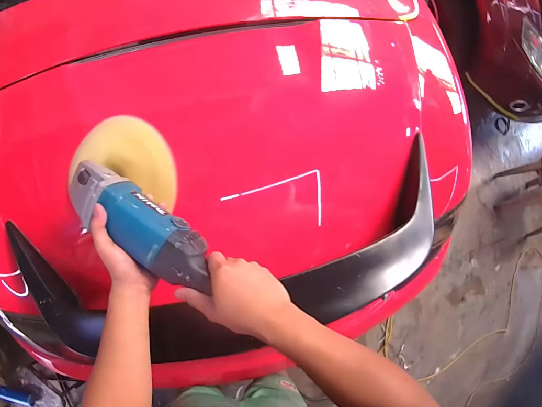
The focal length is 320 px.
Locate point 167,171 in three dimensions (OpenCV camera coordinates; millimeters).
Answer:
(-174, -54, 521)

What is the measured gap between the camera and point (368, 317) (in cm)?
85.7

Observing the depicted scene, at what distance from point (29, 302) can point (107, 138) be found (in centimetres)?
52.1

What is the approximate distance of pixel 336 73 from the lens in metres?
1.53

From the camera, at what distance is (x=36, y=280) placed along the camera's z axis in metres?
0.50

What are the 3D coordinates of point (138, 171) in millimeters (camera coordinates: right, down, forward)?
(-221, -54, 509)

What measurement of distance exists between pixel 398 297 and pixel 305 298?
1.491 feet

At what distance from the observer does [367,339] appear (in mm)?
1374

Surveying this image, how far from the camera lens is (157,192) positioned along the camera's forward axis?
518mm

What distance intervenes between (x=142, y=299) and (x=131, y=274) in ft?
0.14

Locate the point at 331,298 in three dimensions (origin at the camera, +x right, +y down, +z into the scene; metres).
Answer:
(0.115, 0.175, 0.577)

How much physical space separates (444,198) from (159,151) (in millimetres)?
791

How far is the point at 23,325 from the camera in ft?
2.03

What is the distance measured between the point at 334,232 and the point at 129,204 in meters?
0.48

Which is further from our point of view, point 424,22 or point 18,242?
point 424,22

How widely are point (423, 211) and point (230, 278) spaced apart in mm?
477

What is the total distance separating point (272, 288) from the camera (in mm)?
394

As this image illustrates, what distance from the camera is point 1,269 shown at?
616 mm

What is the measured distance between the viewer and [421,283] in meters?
0.91
